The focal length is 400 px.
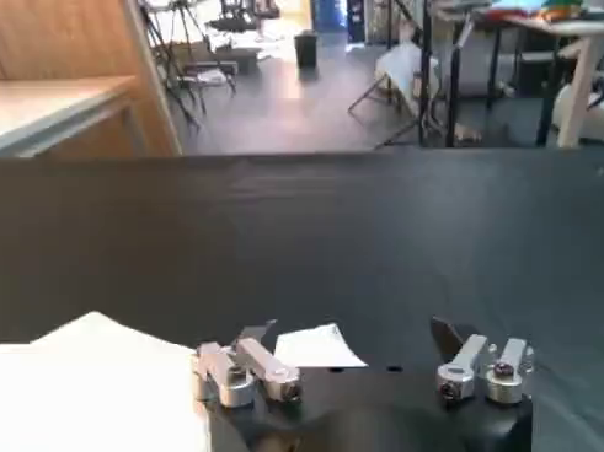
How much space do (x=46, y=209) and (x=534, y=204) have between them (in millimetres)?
532

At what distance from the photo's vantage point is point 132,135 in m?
1.17

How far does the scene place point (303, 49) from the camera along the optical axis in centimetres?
504.0

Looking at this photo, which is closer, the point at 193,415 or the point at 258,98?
the point at 193,415

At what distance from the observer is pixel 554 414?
0.662 feet

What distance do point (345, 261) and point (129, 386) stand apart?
178mm

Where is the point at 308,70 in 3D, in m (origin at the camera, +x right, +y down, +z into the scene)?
(0.083, -1.878, 4.873)

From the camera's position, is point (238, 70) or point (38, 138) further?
point (238, 70)

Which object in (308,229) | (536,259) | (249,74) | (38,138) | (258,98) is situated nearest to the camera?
(536,259)

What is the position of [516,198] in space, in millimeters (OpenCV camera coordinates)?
(214, -28, 383)

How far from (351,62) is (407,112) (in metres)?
2.16

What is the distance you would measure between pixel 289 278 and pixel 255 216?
0.354 feet

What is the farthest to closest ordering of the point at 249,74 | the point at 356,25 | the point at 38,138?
1. the point at 356,25
2. the point at 249,74
3. the point at 38,138

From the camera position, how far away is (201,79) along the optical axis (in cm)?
474.5

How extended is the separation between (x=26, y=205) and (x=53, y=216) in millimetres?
62

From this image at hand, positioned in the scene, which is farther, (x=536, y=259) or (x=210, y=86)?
(x=210, y=86)

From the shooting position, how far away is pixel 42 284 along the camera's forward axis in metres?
0.36

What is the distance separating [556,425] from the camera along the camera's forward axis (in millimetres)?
197

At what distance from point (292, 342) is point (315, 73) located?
4823mm

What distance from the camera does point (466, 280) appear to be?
0.970 ft

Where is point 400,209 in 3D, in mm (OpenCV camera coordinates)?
(98, -16, 392)

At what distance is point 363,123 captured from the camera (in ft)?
10.25

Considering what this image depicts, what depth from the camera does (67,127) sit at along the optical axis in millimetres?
911
